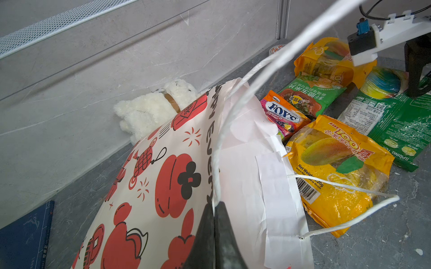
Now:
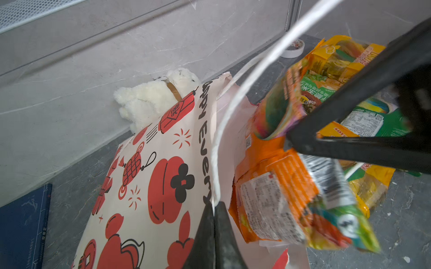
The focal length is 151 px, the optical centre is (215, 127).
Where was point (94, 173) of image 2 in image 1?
[95, 187]
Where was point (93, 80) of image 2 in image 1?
[94, 96]
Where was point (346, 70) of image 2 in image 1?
[336, 68]
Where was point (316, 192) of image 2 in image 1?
moved
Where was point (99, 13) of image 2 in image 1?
[99, 34]
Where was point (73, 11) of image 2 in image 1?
[75, 34]
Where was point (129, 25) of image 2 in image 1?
[127, 43]
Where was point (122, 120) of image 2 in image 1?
[122, 133]
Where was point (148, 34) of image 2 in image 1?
[144, 50]
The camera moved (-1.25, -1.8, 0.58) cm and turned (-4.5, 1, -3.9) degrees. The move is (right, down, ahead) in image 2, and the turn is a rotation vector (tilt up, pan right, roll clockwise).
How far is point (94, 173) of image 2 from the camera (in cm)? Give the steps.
Same point in image 1: (95, 187)
Lens distortion: small
Without the rotation = (95, 187) rotated by (4.5, -1, 3.9) degrees = (90, 166)
Shift in y = 166 - 173 = -7 px, too small to triangulate
Depth ~ 38.9 cm
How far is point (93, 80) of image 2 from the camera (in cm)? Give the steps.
Same point in image 1: (94, 96)
Lens distortion: small
Without the rotation = (94, 96) rotated by (4.5, -1, 3.9) degrees = (90, 74)
Shift in y = 74 - 80 = -6 px, too small to triangulate
Depth ~ 36.8 cm
